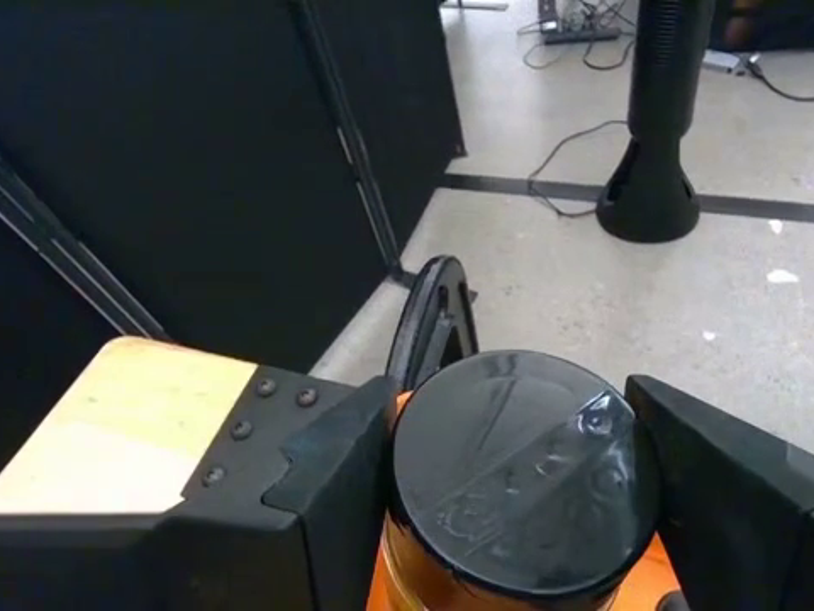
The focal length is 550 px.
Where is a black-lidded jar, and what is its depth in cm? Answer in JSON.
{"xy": [521, 467], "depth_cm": 8.9}
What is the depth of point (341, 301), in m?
1.24
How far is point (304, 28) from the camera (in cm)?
92.8
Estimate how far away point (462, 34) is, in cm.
221.4
